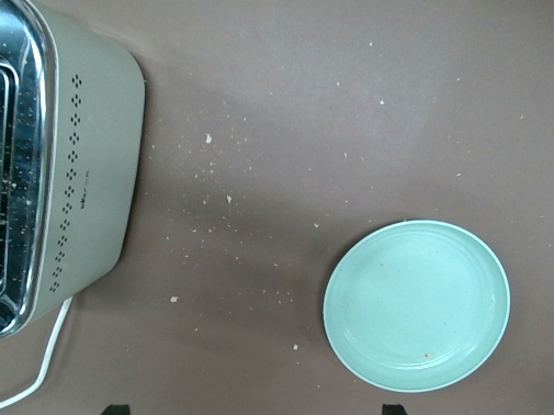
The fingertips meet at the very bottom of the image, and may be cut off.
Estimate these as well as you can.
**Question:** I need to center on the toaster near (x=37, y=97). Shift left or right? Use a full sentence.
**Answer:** Relative to my fingers, the toaster near (x=37, y=97) is on my left.

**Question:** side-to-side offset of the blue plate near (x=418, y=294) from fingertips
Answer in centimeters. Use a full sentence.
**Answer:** Seen from the wrist camera, the blue plate near (x=418, y=294) is offset from the fingertips by 15.8 cm right.

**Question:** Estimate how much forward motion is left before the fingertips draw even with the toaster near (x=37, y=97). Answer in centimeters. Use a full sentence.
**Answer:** Along the gripper's pointing direction, the toaster near (x=37, y=97) lies ahead of the fingertips by 11.5 cm.

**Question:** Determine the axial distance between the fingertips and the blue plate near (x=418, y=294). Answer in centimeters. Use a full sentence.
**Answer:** Looking down the gripper's axis, the fingertips are behind the blue plate near (x=418, y=294) by 30.6 cm.

